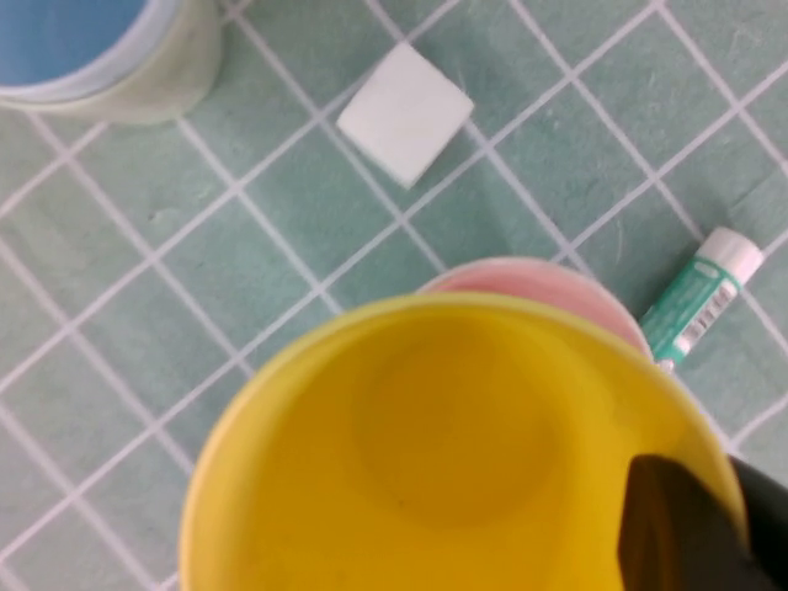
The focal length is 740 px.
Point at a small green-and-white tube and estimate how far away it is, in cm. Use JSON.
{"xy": [696, 301], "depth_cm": 27.8}
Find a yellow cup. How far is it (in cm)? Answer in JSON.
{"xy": [443, 457], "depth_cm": 16.9}
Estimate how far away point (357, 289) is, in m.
0.290
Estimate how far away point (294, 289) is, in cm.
28.9
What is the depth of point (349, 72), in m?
0.287
